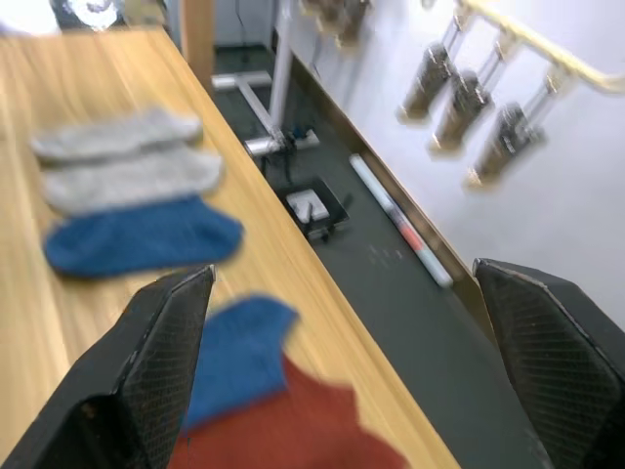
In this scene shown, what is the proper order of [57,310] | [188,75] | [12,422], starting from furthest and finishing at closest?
[188,75], [57,310], [12,422]

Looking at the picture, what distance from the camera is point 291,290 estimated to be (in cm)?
37.0

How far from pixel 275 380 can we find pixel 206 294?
0.755 feet

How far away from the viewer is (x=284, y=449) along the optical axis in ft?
0.91

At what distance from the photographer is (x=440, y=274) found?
47.46 inches

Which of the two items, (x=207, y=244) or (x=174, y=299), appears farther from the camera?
(x=207, y=244)

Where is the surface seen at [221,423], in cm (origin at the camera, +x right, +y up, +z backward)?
(-6.9, -14.2, -28.1)

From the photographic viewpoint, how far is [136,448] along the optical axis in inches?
2.47

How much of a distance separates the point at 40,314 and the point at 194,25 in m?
0.44

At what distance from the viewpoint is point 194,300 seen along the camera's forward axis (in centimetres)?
9.0

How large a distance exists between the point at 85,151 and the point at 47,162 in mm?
41

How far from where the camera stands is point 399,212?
132.7 centimetres

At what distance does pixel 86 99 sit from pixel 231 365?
15.87 inches

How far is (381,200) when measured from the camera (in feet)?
4.49

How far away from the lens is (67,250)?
33.7 centimetres

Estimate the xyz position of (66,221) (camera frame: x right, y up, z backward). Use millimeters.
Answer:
(-234, 11, -357)

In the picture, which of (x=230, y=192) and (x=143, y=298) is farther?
(x=230, y=192)

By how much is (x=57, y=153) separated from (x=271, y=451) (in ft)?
1.18

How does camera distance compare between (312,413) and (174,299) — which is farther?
(312,413)

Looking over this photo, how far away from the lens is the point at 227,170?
454 millimetres

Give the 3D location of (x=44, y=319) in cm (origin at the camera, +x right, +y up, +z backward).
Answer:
(-22.0, -7.1, -30.8)

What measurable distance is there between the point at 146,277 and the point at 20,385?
119 millimetres

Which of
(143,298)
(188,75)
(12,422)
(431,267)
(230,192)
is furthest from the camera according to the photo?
(431,267)
